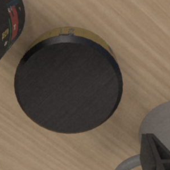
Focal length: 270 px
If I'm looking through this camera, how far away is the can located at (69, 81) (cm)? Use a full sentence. Seen from the camera, the can located at (69, 81) lies at a depth of 20.5 cm.
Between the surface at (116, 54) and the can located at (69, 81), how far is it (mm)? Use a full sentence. Measured in 3D, the distance from the can located at (69, 81) to the surface at (116, 54) is 54 mm.
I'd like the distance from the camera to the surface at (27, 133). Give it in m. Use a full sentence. The distance between the lens and the surface at (27, 133) is 0.267 m.
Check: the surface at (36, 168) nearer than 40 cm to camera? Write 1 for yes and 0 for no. 1
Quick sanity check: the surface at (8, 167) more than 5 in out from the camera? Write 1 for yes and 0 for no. 1
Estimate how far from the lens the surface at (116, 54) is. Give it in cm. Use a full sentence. Seen from the camera, the surface at (116, 54) lies at a depth of 23.3 cm.
